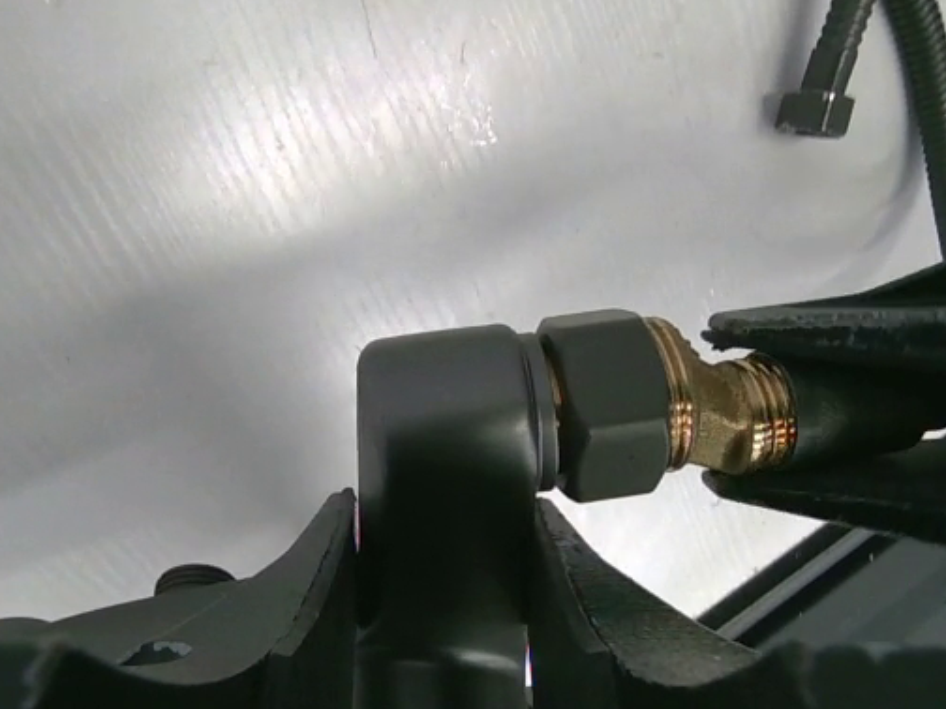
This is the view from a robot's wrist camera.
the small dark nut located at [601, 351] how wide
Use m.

Around 0.017 meters, I'd say.

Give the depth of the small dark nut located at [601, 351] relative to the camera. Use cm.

About 12.2 centimeters from the camera.

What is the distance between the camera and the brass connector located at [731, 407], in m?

It's about 0.124 meters away.

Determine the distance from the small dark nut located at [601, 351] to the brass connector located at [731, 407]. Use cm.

approx 2.4 centimeters

